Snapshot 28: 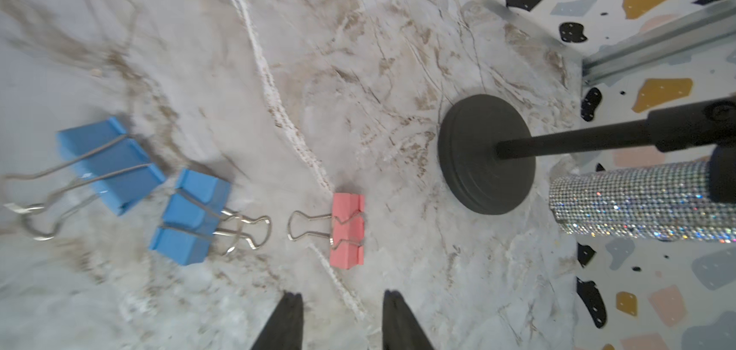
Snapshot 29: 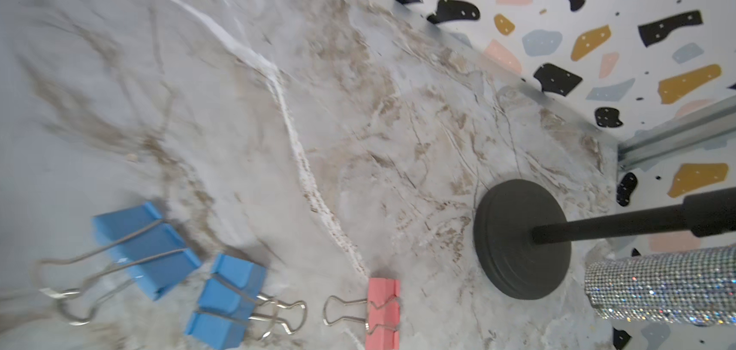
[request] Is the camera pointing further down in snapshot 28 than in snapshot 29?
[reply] Yes
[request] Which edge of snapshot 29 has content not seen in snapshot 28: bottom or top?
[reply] Top
